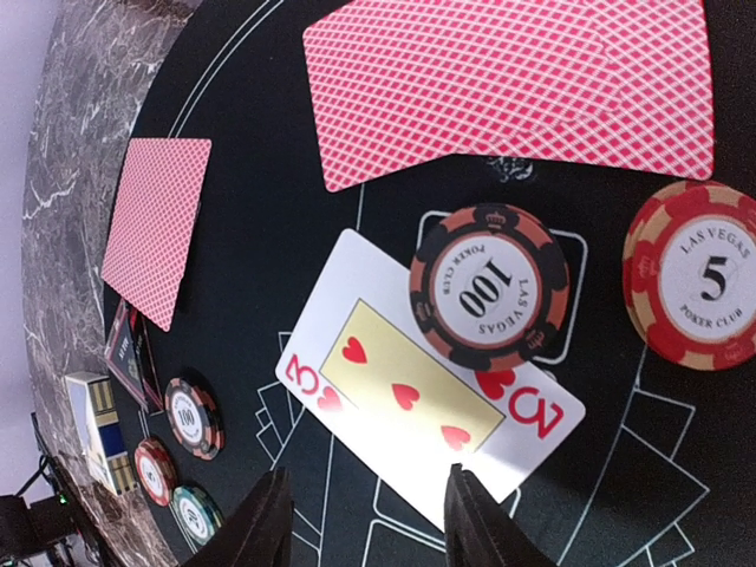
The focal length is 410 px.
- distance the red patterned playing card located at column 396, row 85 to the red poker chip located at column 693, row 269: 9.2 cm
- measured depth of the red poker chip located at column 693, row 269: 6.7 cm
